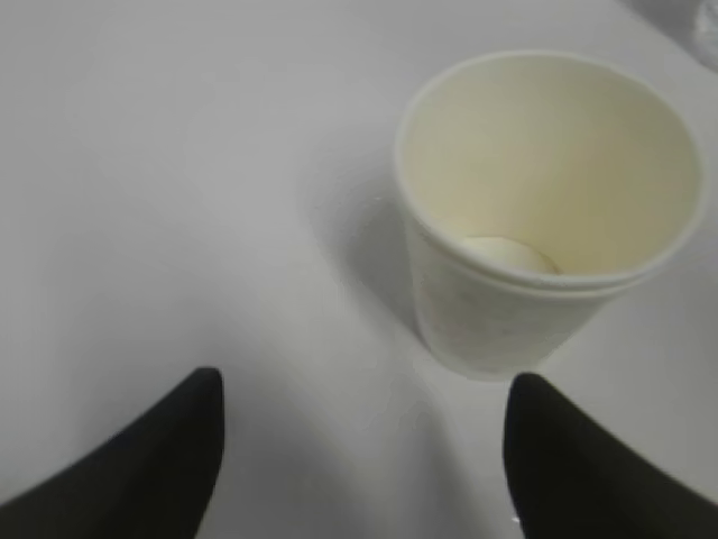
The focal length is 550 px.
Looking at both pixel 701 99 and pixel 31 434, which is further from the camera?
pixel 701 99

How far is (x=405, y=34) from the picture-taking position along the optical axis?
295mm

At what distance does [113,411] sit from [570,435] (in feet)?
0.503

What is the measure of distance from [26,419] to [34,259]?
0.222 feet

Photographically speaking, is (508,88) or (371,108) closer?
(508,88)

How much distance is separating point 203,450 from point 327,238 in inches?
4.94

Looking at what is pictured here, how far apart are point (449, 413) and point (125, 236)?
0.484ft

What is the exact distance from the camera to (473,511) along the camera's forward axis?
6.44 inches

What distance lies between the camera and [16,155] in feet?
0.850

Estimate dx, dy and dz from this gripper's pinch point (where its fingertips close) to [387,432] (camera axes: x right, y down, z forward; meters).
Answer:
(0.007, 0.027, 0.057)

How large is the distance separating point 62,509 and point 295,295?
5.52 inches

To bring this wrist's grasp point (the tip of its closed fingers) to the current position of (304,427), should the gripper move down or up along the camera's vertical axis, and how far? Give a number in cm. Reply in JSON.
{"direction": "down", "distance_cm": 2.6}

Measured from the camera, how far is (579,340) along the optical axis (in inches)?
7.54

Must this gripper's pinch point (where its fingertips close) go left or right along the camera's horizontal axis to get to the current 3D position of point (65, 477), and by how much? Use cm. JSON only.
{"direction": "left", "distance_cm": 4.3}

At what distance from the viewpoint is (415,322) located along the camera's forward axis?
0.653 feet

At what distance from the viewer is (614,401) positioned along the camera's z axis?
179 mm

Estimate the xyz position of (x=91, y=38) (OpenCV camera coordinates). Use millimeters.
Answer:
(-148, -117, 308)

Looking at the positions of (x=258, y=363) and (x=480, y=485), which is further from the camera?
(x=258, y=363)

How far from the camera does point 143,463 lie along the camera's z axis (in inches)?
3.21

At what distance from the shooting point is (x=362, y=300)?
20.6 centimetres

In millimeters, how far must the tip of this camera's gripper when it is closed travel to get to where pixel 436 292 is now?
40

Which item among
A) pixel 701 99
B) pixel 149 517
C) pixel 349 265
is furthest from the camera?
pixel 701 99

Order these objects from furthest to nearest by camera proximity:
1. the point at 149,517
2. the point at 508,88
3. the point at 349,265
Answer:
1. the point at 349,265
2. the point at 508,88
3. the point at 149,517

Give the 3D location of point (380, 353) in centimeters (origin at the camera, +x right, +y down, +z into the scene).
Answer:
(0.8, 3.6, 19.3)

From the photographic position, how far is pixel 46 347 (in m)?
0.202

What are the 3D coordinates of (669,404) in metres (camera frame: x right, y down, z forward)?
(0.099, 0.049, 0.178)

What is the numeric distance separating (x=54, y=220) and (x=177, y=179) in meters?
0.053
